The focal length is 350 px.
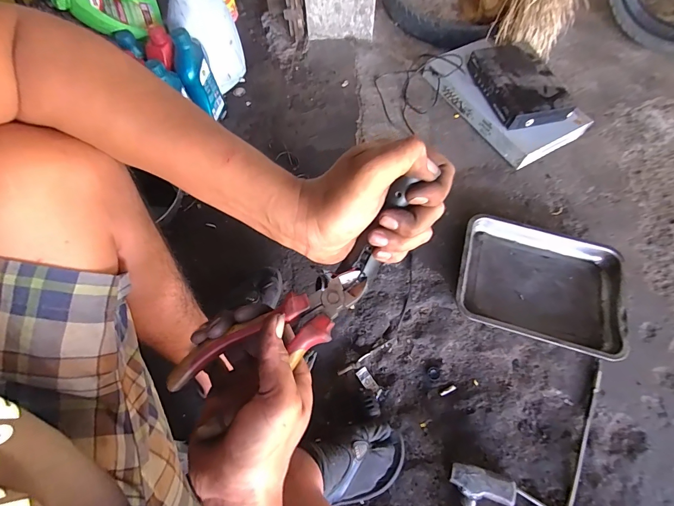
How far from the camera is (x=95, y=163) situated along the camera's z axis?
11.63 inches

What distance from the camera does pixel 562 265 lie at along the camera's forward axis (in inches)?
31.93

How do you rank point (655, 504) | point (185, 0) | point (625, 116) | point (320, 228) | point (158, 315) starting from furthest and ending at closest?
point (625, 116) → point (185, 0) → point (655, 504) → point (158, 315) → point (320, 228)

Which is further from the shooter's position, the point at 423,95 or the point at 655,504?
the point at 423,95

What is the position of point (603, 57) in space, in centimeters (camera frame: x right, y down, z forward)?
(87.9, -64.4, 114.0)

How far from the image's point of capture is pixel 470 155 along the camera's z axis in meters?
0.965

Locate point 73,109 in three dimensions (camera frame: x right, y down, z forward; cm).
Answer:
(-19.8, -10.8, 25.9)

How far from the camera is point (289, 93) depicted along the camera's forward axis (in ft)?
3.462

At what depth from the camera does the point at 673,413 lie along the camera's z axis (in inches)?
26.63

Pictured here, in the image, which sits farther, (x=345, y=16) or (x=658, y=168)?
(x=345, y=16)

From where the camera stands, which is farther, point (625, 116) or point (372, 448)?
point (625, 116)

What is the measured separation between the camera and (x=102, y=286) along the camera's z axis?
0.995 feet

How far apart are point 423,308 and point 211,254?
0.523 metres

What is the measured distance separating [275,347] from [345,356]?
0.498m

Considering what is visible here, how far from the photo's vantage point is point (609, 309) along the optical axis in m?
0.767

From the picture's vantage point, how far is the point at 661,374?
2.325 feet

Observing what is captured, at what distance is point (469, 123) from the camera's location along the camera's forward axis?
3.251 ft

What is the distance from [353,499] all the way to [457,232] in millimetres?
611

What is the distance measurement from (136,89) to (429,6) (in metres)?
1.352

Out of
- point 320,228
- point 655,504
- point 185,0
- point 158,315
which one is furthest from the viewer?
point 185,0

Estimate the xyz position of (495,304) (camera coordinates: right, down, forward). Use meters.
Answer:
(0.356, 0.115, 0.775)

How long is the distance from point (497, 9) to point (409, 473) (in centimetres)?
130.8

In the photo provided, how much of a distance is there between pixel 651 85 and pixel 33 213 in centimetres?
152.9
